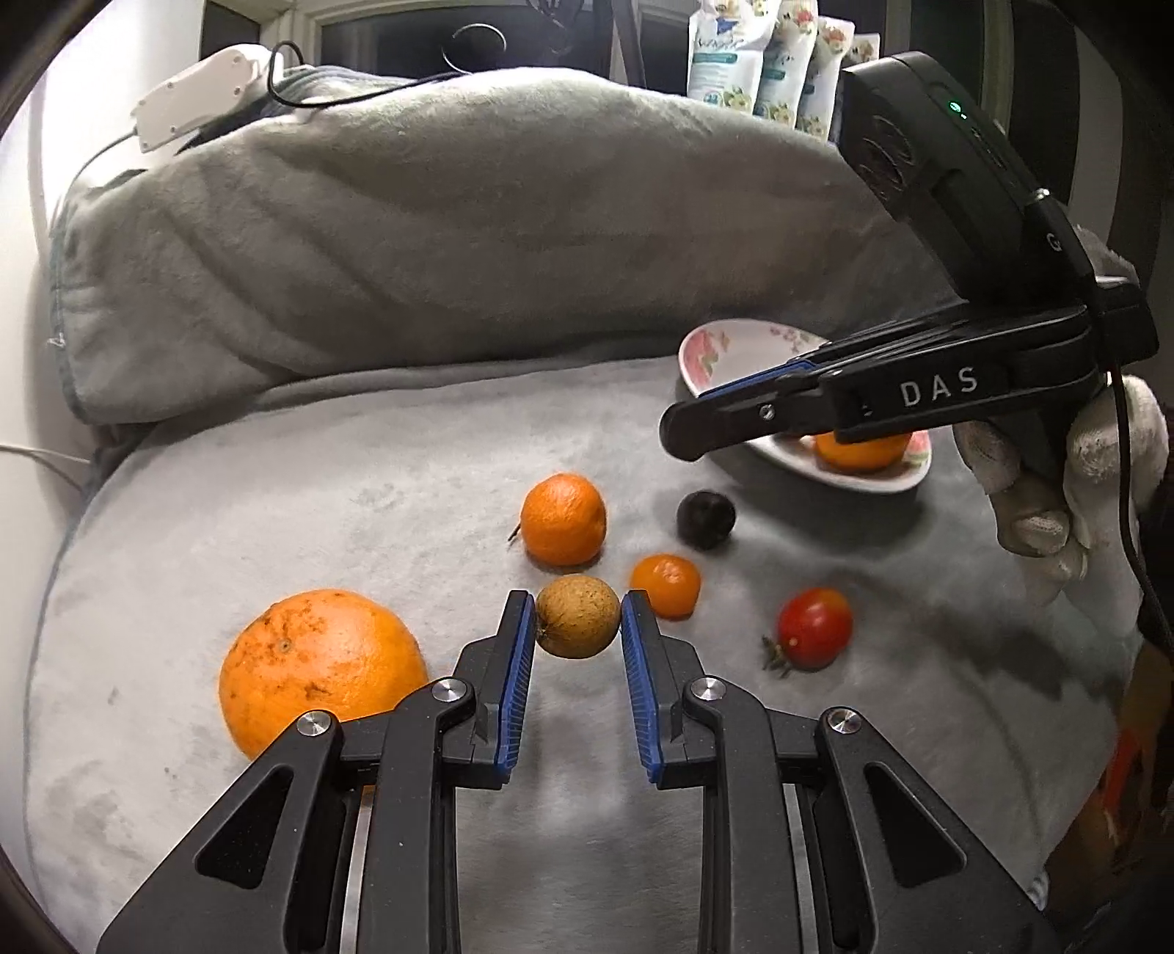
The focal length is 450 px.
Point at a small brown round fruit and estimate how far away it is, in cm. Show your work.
Position in the image: (577, 624)
Opposite edges: (578, 574), (578, 659)
Apparent size = 659 - 574 = 85 px
True size ≈ 2.4 cm
Distance from the camera = focal length * true size / apparent size = 450 * 2.4 / 85 = 12.7 cm
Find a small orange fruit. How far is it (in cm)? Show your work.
Position in the image: (666, 585)
Opposite edges: (632, 570), (698, 599)
Apparent size = sqrt((698 - 632)^2 + (599 - 570)^2) = 72 px
True size ≈ 2.9 cm
Distance from the camera = focal length * true size / apparent size = 450 * 2.9 / 72 = 18.1 cm
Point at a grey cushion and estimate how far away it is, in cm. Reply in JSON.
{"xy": [366, 500], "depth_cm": 20.5}
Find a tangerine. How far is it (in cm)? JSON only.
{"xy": [563, 519], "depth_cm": 17.1}
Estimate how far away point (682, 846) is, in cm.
10.7
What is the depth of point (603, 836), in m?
0.111
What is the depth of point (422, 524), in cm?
19.8
